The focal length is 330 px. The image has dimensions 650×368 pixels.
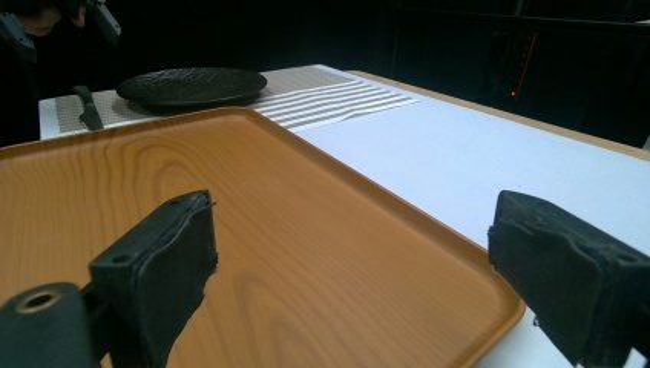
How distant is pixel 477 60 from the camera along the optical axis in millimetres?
1244

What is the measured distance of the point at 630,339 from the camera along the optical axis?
6.4cm

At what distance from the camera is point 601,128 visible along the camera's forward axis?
114.5cm

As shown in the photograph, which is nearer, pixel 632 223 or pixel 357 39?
pixel 632 223

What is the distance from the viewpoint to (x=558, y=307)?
0.07m

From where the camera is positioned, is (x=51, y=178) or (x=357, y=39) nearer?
(x=51, y=178)

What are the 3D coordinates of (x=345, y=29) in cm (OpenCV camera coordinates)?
(7.3, -51.3, 109.7)

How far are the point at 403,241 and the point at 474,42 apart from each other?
125.9 cm

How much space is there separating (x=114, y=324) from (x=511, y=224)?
0.09 meters

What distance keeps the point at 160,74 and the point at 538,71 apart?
1235mm

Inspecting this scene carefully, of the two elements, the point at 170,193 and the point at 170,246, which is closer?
the point at 170,246

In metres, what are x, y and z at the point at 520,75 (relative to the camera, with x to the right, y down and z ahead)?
(0.722, -0.400, 1.212)

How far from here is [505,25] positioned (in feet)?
3.83

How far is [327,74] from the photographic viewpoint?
64.2 centimetres

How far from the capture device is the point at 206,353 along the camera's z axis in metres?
0.15

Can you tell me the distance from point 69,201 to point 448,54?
4.351ft

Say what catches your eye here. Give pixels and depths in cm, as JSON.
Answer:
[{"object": "tray", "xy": [230, 177], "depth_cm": 28.7}]

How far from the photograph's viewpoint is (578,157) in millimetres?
352
